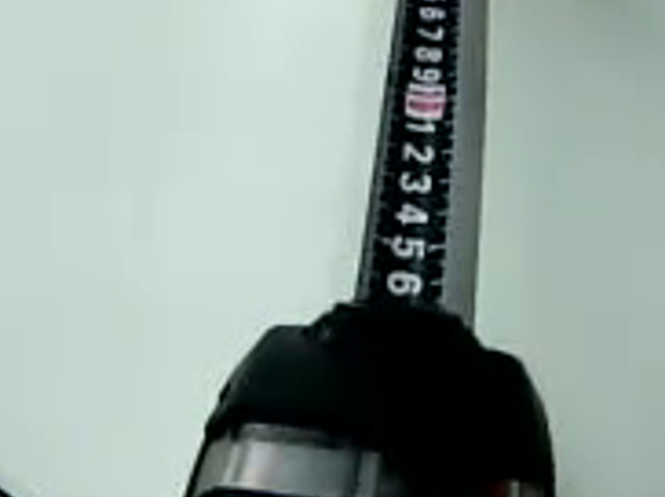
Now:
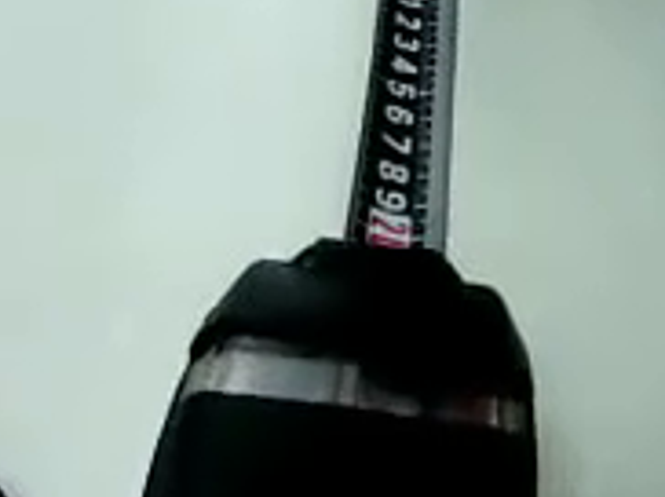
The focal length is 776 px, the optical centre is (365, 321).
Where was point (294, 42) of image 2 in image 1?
[319, 79]
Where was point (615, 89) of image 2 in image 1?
[631, 130]
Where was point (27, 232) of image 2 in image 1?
[56, 260]
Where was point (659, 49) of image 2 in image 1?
out of view
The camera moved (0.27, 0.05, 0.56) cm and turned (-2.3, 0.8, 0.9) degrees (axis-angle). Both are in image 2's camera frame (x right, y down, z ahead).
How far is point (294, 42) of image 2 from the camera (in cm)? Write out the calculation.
In image 1: (319, 79)
Lens distortion: too large to triangulate
Depth ~ 23.0 cm
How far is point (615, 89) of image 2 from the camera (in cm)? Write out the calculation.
In image 1: (631, 130)
Lens distortion: too large to triangulate
Depth ~ 22.2 cm
